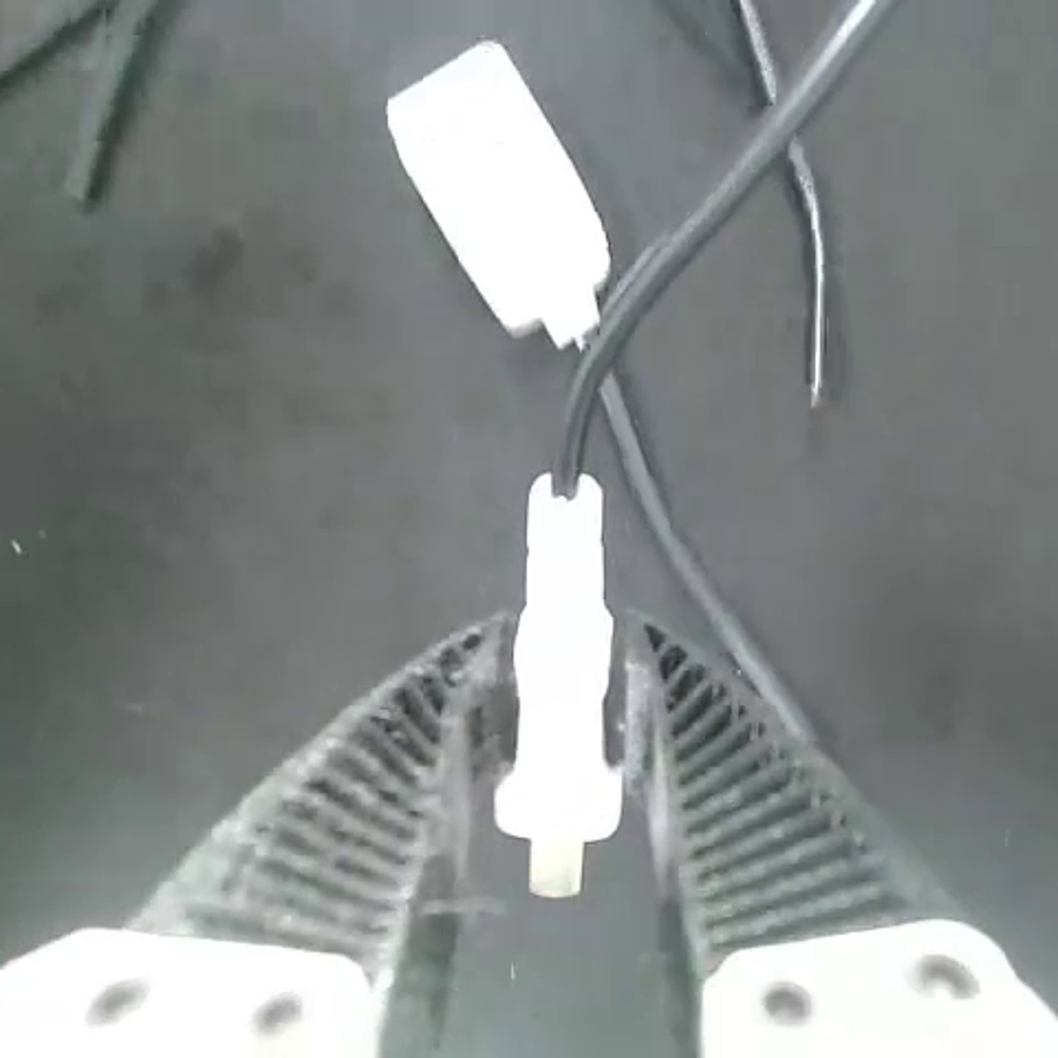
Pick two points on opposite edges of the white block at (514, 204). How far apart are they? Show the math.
Physical size ≈ 3.2 cm
Edge pixels: (450, 243), (577, 167)
Apparent size = sqrt((577 - 450)^2 + (243 - 167)^2) = 148 px
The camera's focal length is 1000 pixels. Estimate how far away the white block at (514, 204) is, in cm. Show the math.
Depth = focal length * physical size / apparent size = 1000 * 3.2 / 148 = 21.6 cm
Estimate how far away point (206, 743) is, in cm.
22.8
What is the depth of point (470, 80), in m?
0.213
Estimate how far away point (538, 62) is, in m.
0.238
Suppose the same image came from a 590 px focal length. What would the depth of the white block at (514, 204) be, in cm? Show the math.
Depth = focal length * physical size / apparent size = 590 * 3.2 / 148 = 12.8 cm
